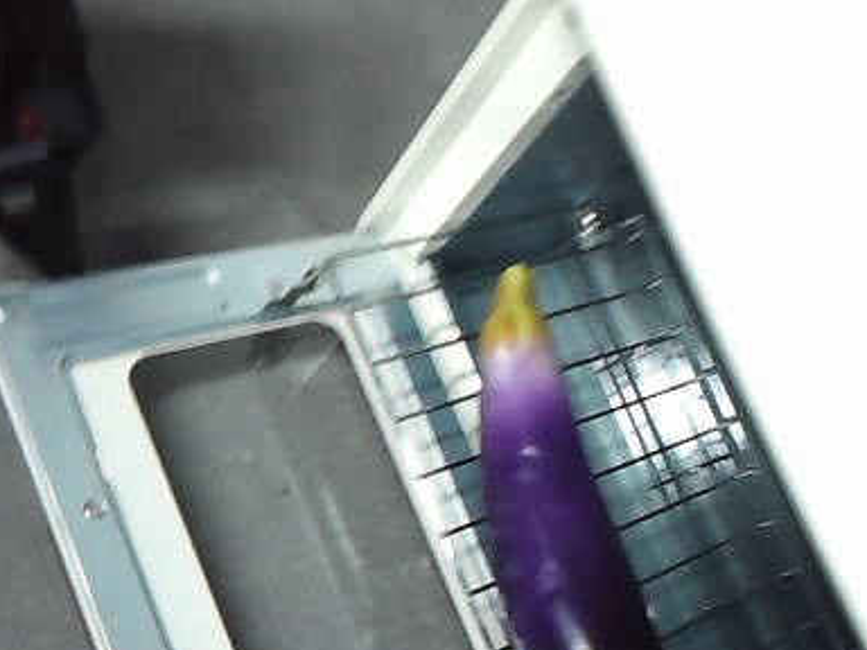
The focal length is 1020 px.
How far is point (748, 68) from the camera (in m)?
0.33
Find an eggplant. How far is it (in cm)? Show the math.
Location: (561, 567)
Edge pixels: (496, 558), (607, 520)
Apparent size = √((607 - 496)² + (558 - 520)²) = 117 px
Real size ≈ 4.1 cm
Distance from the camera = focal length · real size / apparent size = 1020 · 4.1 / 117 = 35.7 cm
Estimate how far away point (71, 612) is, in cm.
37.1
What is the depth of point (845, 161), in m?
0.34
